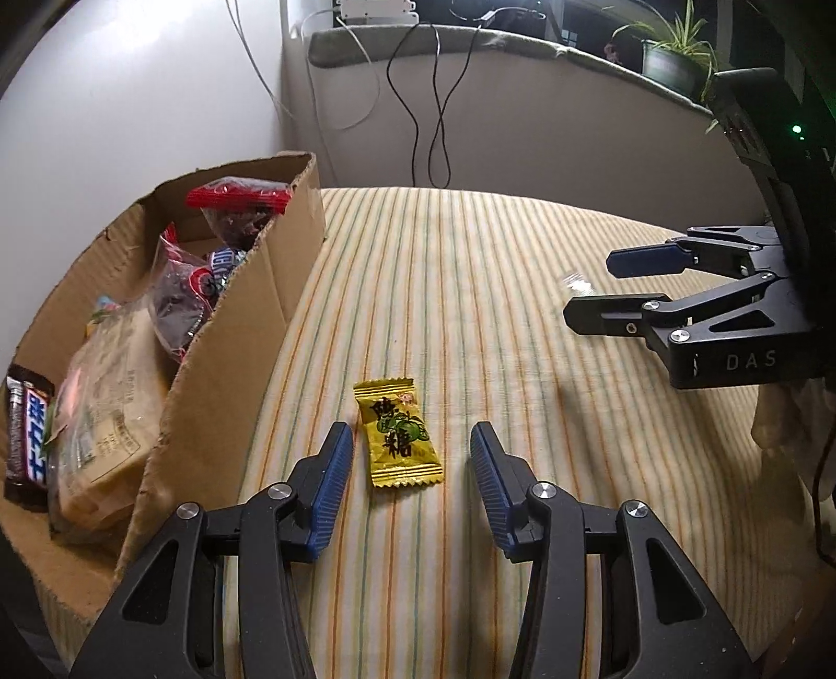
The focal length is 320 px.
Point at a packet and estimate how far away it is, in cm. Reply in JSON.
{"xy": [402, 456], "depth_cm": 11.7}
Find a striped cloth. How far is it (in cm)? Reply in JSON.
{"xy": [442, 288], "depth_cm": 18.4}
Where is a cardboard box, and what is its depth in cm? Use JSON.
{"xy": [213, 404], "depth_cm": 8.8}
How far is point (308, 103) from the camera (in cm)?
42.8
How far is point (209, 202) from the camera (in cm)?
11.7
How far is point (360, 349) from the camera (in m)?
0.156
